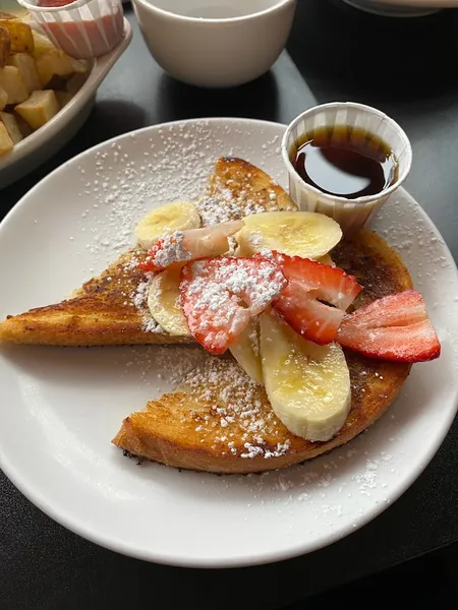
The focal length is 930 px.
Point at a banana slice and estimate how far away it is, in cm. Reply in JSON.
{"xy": [303, 380], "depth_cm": 36.6}
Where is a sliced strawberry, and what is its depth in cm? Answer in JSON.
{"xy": [226, 297], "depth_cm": 37.6}
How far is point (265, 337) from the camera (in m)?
0.376
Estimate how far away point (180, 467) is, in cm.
37.2
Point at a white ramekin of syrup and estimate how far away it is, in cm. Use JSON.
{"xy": [345, 161], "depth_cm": 42.2}
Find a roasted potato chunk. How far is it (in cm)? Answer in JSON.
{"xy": [39, 108], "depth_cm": 45.5}
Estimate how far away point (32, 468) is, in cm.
36.5
